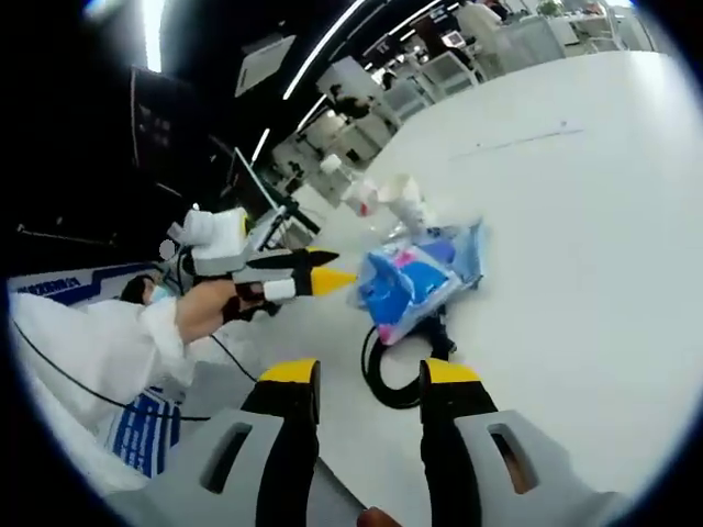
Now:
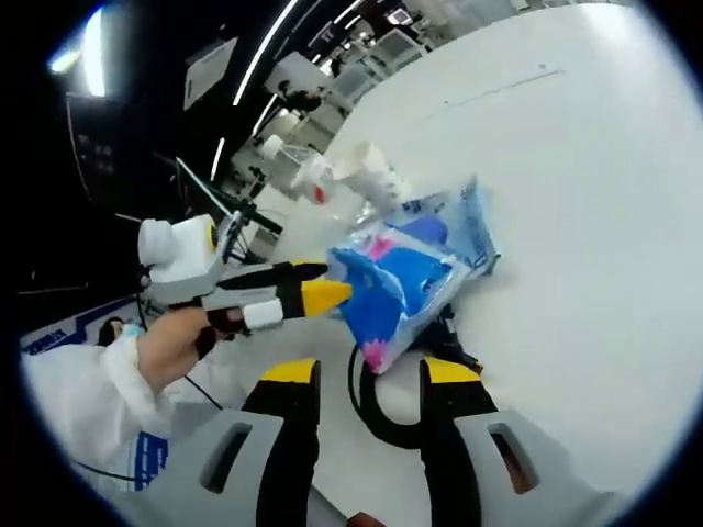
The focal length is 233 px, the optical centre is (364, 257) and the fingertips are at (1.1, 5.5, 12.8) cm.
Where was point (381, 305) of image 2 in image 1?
[396, 299]
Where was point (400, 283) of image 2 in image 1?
[413, 286]
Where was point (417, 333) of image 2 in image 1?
[418, 322]
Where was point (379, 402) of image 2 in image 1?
[383, 376]
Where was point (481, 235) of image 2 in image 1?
[474, 260]
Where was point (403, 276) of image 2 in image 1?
[417, 281]
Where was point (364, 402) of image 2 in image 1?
[372, 371]
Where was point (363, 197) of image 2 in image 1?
[397, 217]
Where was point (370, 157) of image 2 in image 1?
[408, 188]
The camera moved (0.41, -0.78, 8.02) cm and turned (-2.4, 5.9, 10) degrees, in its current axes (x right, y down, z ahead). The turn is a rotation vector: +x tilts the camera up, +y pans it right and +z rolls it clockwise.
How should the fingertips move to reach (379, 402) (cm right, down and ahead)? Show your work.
Match in image 1: (383, 376)
Lens distortion: too large to triangulate
Estimated depth ≈ 17.5 cm
Right of the camera ≈ 1.3 cm
Down from the camera ≈ 12.8 cm
From the fingertips = (right, down, depth) − fingertips = (1.3, 12.8, 17.5) − (1.1, 5.5, 12.8) = (0.2, 7.3, 4.7) cm
Would the fingertips close on that exact spot? no
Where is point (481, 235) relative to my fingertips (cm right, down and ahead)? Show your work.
Match in image 1: (474, 260)
Lens distortion: small
With the camera's turn undone = (474, 260) rotated by (2.4, -5.9, -10) degrees = (444, 234)
Disparity in x = 444 − 481 = -37 px
Pixels from centre = 444 − 364 = 80 px
Depth = (focal length × move right − pixels from centre × move ahead) ÷ disparity = (233 × 0.41 − 80 × 8.02) ÷ (-37) = (95.53 − 641.6) ÷ (-37) = -546.07 ÷ (-37) = 14.8 cm
Right of the camera ≈ 8.2 cm
Down from the camera ≈ -1.5 cm
From the fingertips = (right, down, depth) − fingertips = (8.2, -1.5, 14.8) − (1.1, 5.5, 12.8) = (7.1, -7.0, 2.0) cm
Would the fingertips close on that exact spot? no
